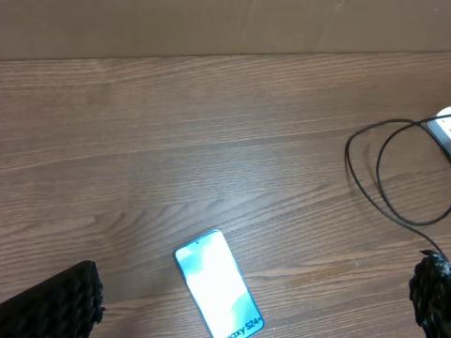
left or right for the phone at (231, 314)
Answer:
left
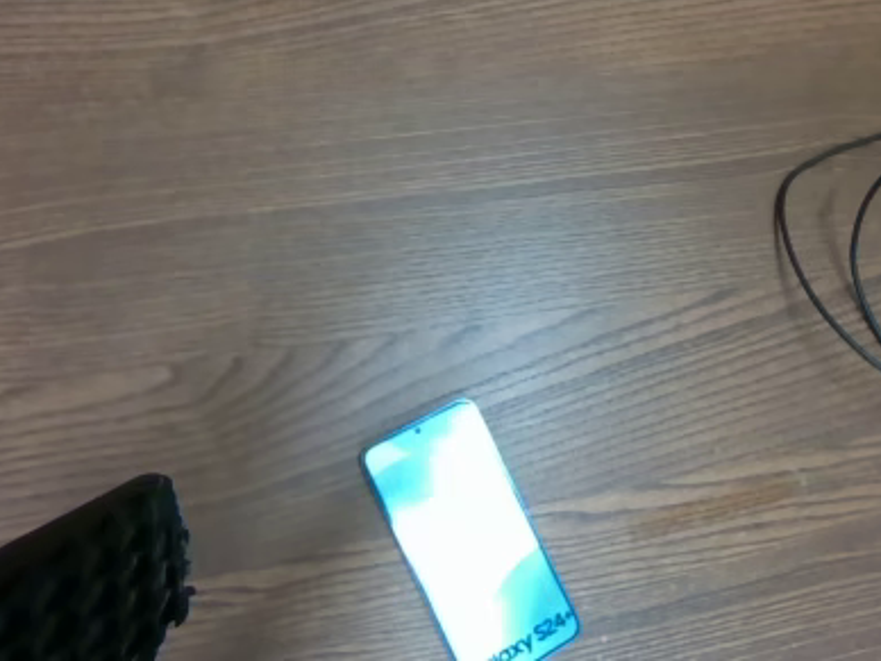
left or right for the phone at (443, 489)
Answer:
left
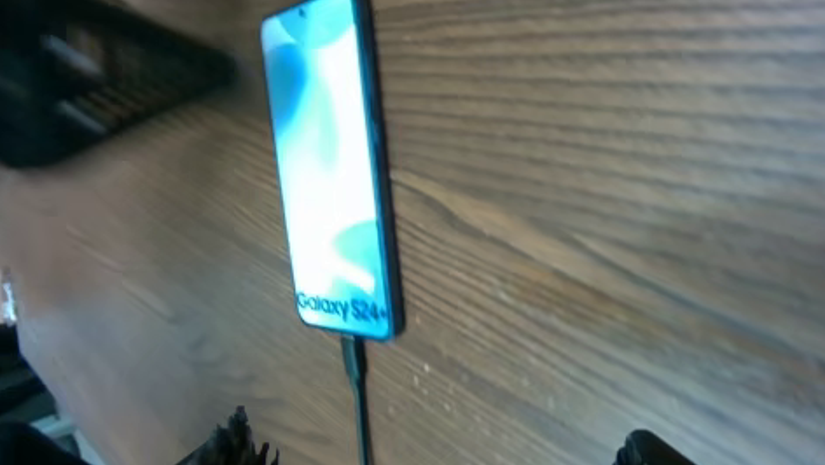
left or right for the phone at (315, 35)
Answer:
left
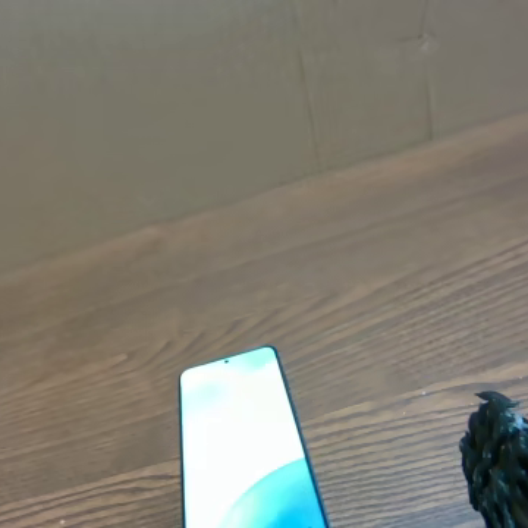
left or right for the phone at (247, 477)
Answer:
right
